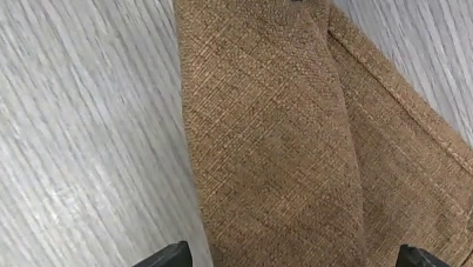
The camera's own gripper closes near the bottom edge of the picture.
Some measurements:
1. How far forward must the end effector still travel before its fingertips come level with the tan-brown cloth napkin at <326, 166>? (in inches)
0.9 inches.
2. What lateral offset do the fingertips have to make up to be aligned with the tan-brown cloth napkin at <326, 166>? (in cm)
Right: 1.0 centimeters.
